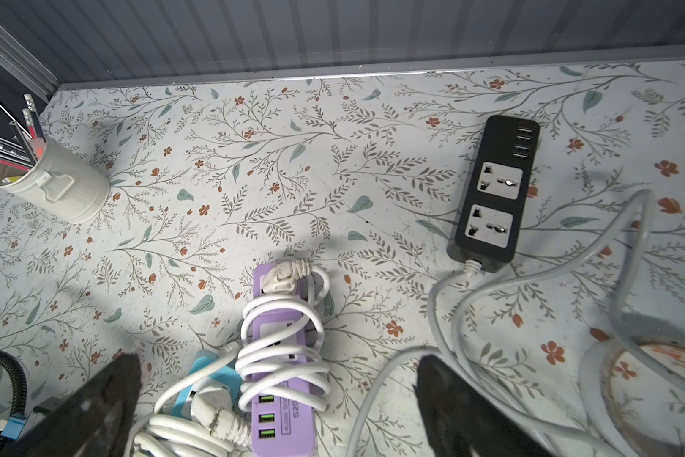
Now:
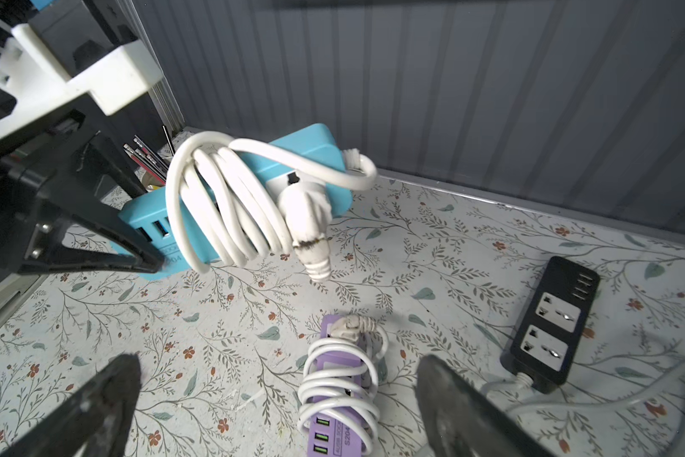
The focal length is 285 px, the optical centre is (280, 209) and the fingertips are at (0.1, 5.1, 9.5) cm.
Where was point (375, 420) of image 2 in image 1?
[325, 374]
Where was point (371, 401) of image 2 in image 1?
[318, 356]
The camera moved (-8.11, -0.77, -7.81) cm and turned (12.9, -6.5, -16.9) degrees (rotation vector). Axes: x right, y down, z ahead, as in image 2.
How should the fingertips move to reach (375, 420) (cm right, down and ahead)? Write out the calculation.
In image 1: (325, 374)
Lens distortion: small
With the camera's turn undone = (325, 374) rotated by (-12.9, 6.5, 16.9) degrees = (299, 491)
Parallax in x = 299 - 375 = -76 px
Pixels from centre = 299 - 280 = 19 px
Depth = (focal length · move right - pixels from centre · move ahead) / parallax = (285 · (-8.11) - 19 · (-7.81)) / (-76) = (-2311.35 - (-148.39)) / (-76) = -2162.96 / (-76) = 28.5 cm
Right of the camera ≈ 9.6 cm
Down from the camera ≈ 19.8 cm
Offset = (right, down, depth) - fingertips = (9.6, 19.8, 28.5) - (0.1, 5.1, 9.5) = (9.5, 14.7, 19.0) cm
Between the fingers? no
